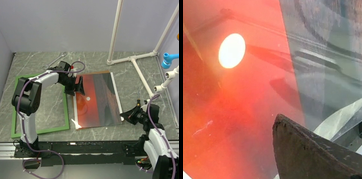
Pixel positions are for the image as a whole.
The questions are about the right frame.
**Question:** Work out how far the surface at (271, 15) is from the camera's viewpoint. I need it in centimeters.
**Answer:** 20.4cm

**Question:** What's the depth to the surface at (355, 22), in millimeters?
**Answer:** 313mm

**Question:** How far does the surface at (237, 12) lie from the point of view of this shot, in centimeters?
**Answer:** 17.6cm

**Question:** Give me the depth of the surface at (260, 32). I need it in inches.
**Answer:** 8.0in

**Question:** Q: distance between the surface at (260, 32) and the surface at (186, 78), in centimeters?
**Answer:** 6.6cm

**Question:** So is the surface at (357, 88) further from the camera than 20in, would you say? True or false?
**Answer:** false

